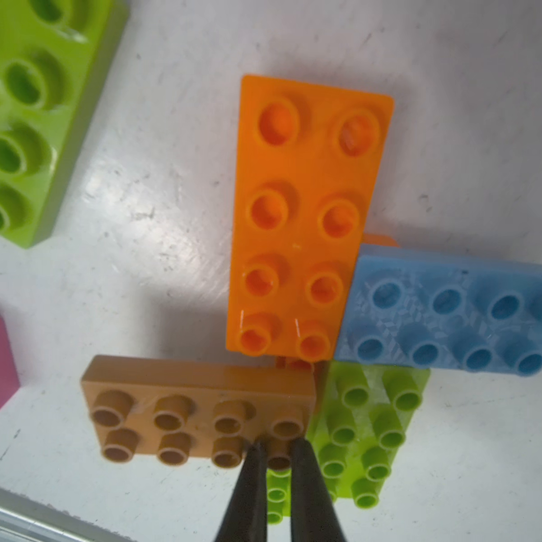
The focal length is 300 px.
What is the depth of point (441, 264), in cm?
7.9
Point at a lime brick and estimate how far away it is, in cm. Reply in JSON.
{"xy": [372, 432], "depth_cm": 10.2}
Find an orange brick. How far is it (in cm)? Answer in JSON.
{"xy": [308, 220], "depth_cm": 7.7}
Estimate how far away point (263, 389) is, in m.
0.087
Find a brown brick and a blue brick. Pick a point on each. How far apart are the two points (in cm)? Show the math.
Brown brick: at (198, 412), depth ≈ 9.1 cm
Blue brick: at (462, 323), depth ≈ 8.7 cm
Offset in the image plane ≈ 8.0 cm
Depth offset = 9.1 − 8.7 = 0.4 cm
Straight-line distance = √(offset in the image plane² + depth offset²) = √(8.0² + 0.4²) = 8.0 cm
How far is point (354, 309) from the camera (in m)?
0.084
